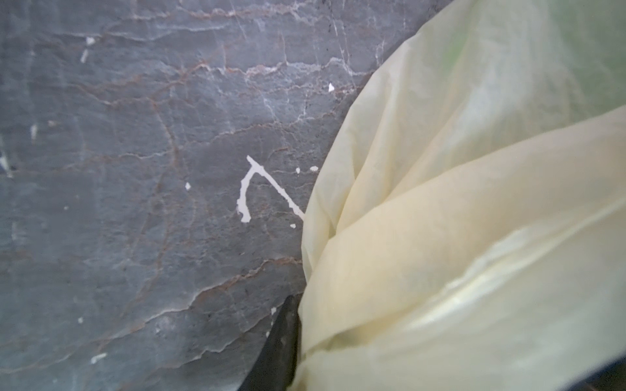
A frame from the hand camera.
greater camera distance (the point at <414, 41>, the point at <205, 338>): the point at <414, 41>
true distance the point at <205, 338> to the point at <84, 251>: 5 cm
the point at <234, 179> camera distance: 9 cm
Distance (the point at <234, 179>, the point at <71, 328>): 8 cm
